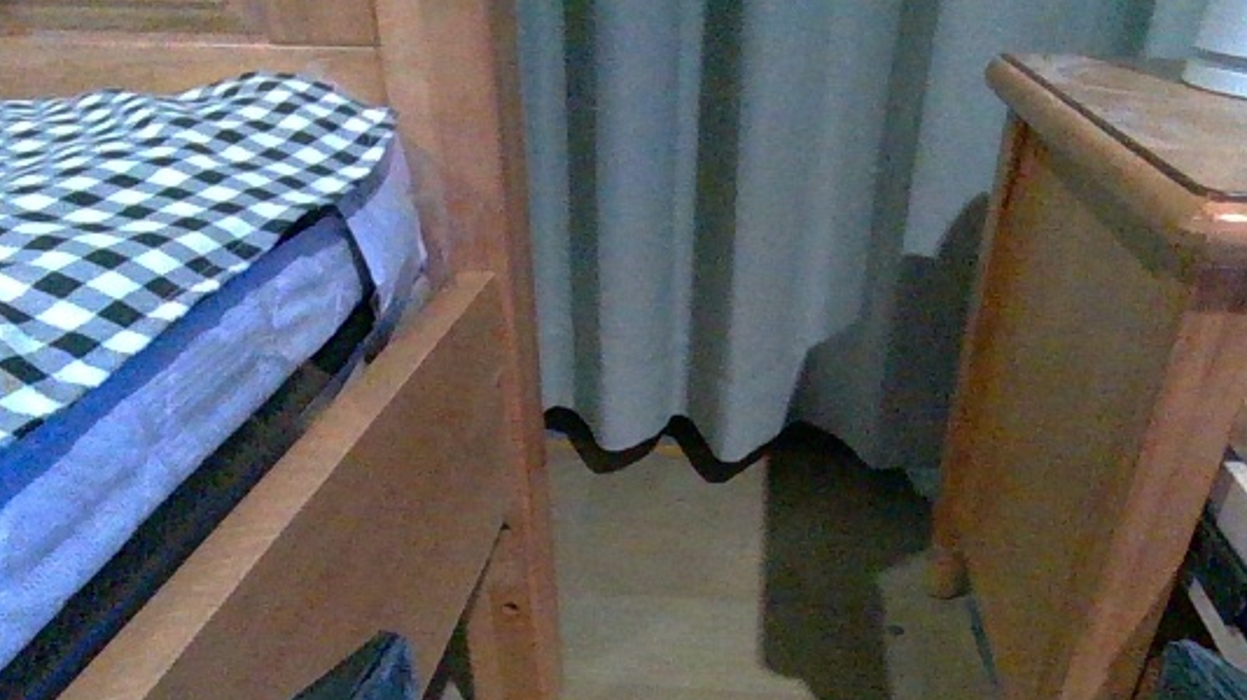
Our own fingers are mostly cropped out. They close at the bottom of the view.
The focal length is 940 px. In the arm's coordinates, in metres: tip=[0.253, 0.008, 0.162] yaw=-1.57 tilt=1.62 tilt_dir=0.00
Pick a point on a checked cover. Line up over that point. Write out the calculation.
Checked cover: pixel (108, 208)
Spot straight below the gripper: below the image
Gap right in the image ≈ -0.214 m
Gap up in the image ≈ 0.252 m
Image right, in the arm's axes = (cos(yaw), sin(yaw)) = (cos(-1.57), sin(-1.57)) = (0.001, -1.000)
Image up, in the arm's axes = (-sin(yaw), cos(yaw)) = (1.000, 0.001)
Move = gap right × image right + gap up × image up = -0.214 × (0.001, -1.000) + 0.252 × (1.000, 0.001) = (0.252, 0.214) m
Target = tip + move = (0.253, 0.008) + (0.252, 0.214) = (0.505, 0.222) m
Length of the move = √(0.252² + 0.214²) = 0.331 m
Already lined up (within 0.02 m)? 0.331 ≥ 0.02, so no
